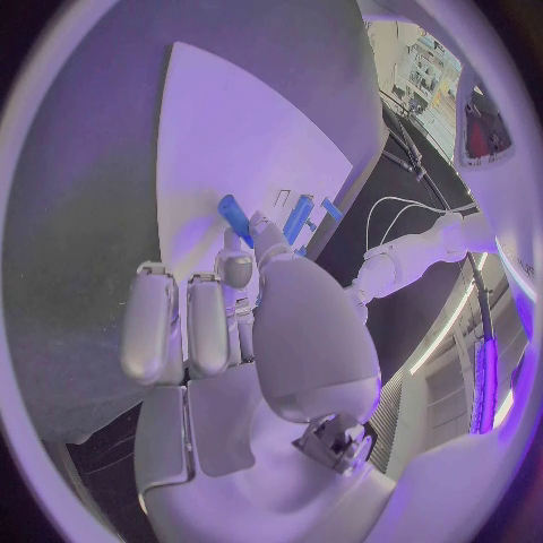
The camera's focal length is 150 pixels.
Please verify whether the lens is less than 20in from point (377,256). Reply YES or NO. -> YES
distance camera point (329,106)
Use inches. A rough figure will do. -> Approximately 5in
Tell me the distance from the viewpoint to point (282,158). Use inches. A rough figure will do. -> Approximately 5in
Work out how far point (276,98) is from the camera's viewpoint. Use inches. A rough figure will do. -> Approximately 3in
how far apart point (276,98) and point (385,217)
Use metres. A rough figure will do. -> Approximately 0.75m
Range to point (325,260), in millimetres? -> Approximately 855mm
